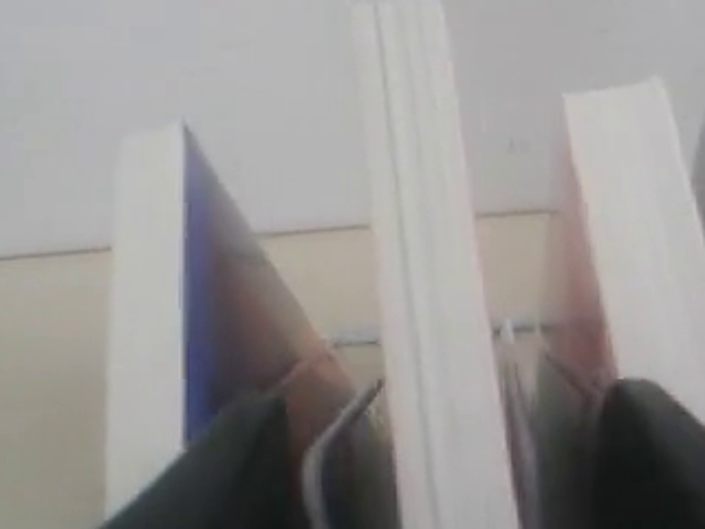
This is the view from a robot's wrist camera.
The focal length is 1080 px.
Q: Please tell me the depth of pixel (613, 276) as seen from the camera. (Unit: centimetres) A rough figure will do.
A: I'd say 16 cm.
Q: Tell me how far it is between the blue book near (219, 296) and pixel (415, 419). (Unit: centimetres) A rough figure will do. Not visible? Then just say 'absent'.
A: 5 cm or so.
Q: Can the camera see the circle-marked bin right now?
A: no
